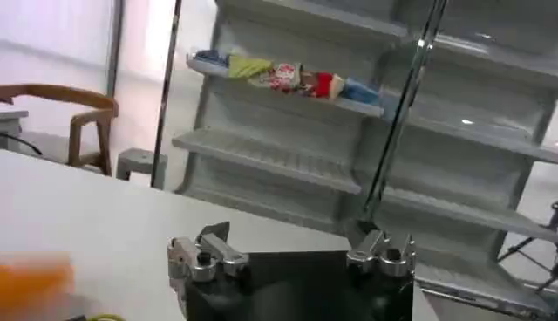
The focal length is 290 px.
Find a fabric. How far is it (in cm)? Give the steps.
Location: (245, 67)
Edge pixels: (228, 65), (272, 65)
Size in pixels = 272 - 228 = 44 px
Physical size ≈ 19.0 cm
Distance = focal length * physical size / size in pixels = 290 * 19.0 / 44 = 125.2 cm
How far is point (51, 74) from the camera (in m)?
1.93
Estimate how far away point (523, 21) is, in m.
1.14
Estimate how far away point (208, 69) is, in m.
1.28
